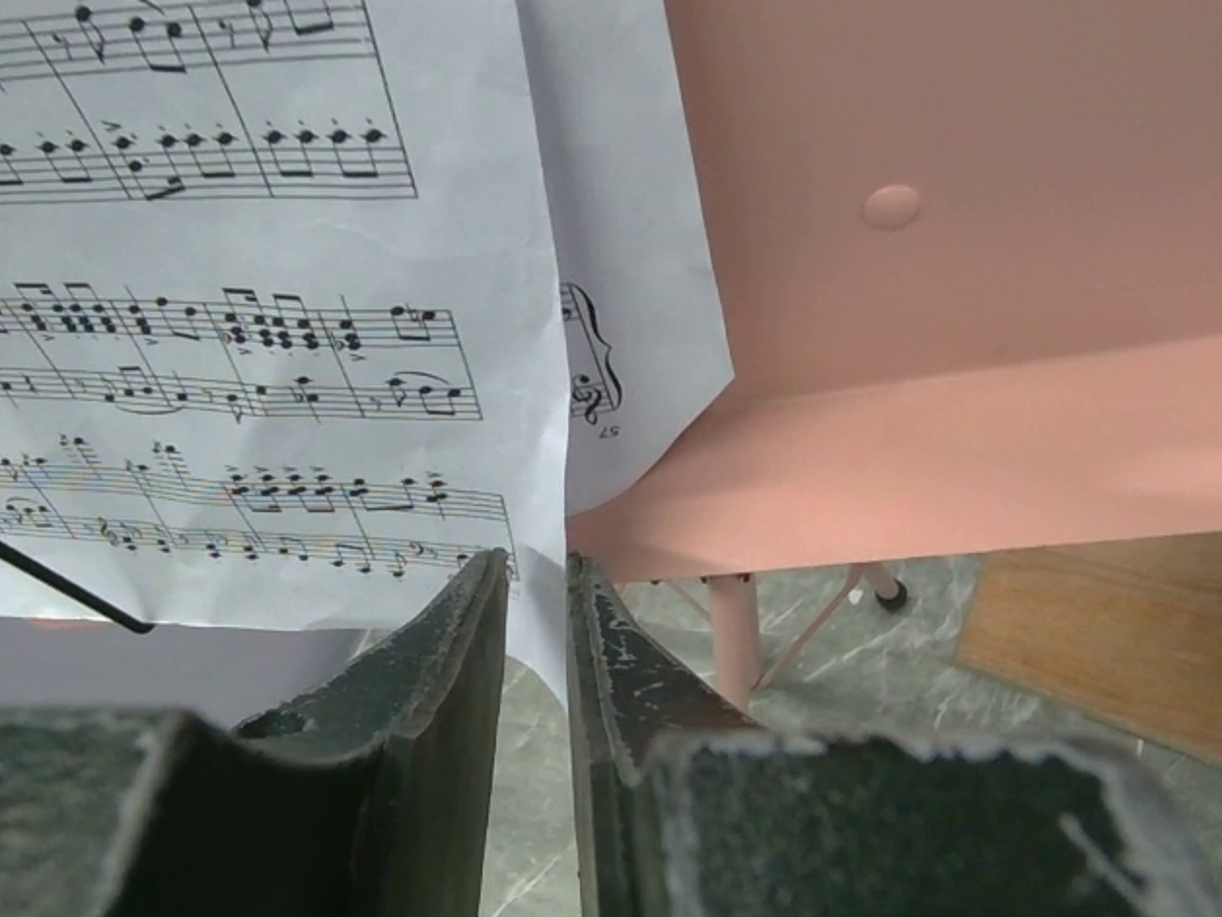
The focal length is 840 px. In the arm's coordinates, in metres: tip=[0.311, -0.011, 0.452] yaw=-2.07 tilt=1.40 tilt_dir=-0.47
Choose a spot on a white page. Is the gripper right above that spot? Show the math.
White page: at (637, 293)
Spot straight below the gripper: (545, 589)
Gap right in the picture: about 0.022 m
Gap up in the picture: about 0.033 m
Picture right, in the arm's axes = (cos(yaw), sin(yaw)) = (cos(-2.07), sin(-2.07)) = (-0.479, -0.878)
Picture up, in the arm's axes = (-sin(yaw), cos(yaw)) = (0.878, -0.479)
Move = gap right * picture right + gap up * picture up = 0.022 * (-0.479, -0.878) + 0.033 * (0.878, -0.479) = (0.018, -0.035) m
Target = tip + move = (0.311, -0.011) + (0.018, -0.035) = (0.329, -0.046) m
Length of the move = sqrt(0.018^2 + (-0.035)^2) = 0.039 m
Lined up (within 0.02 m)? 0.039 >= 0.02, so no
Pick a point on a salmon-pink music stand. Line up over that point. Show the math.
Salmon-pink music stand: at (1055, 267)
Spot straight below the gripper: (545, 589)
Gap right in the picture: about 0.088 m
Gap up in the picture: about 0.037 m
Picture right, in the arm's axes = (cos(yaw), sin(yaw)) = (cos(-2.07), sin(-2.07)) = (-0.479, -0.878)
Picture up, in the arm's axes = (-sin(yaw), cos(yaw)) = (0.878, -0.479)
Move = gap right * picture right + gap up * picture up = 0.088 * (-0.479, -0.878) + 0.037 * (0.878, -0.479) = (-0.010, -0.095) m
Target = tip + move = (0.311, -0.011) + (-0.010, -0.095) = (0.301, -0.106) m
Length of the move = sqrt((-0.010)^2 + (-0.095)^2) = 0.096 m
Already lined up (within 0.02 m)? 0.096 >= 0.02, so no
